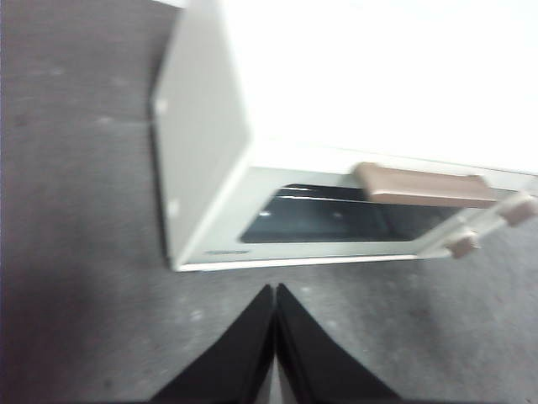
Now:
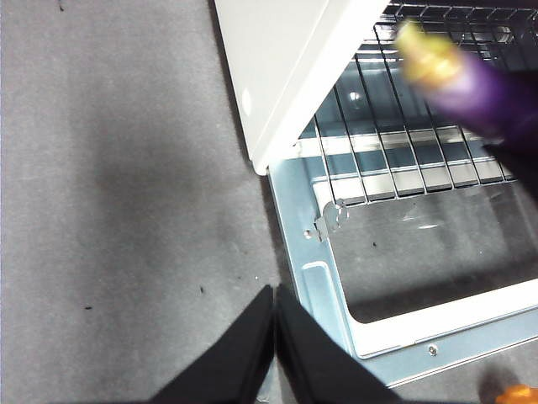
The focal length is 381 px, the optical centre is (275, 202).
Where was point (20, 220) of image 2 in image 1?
out of view
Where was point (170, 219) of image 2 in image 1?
[86, 311]
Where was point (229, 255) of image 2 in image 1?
[141, 348]
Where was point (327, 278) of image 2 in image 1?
hidden
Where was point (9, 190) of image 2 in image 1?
out of view
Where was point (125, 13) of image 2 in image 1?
[72, 132]
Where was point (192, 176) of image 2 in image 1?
[114, 272]
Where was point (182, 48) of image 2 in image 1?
[120, 164]
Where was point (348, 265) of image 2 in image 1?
hidden
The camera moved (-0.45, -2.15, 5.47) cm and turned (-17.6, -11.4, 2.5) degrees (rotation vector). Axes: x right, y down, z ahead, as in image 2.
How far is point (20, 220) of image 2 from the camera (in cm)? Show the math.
Match in image 1: out of view, so can't triangulate
Depth ~ 26.1 cm
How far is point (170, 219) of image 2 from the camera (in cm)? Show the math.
Match in image 1: (86, 311)
Lens distortion: small
Corrected for the turn = (86, 311) rotated by (17.6, 11.4, -2.5) degrees = (181, 193)
Parallax in y = 193 - 219 = -26 px
Pixels from centre = 193 - 202 = -9 px
Depth = (focal length * move down - pixels from centre * move ahead) / parallax = (381 * (-2.15) - (-9) * 5.47) / (-26) = (-819.15 - (-49.23)) / (-26) = -769.92 / (-26) = 29.6 cm
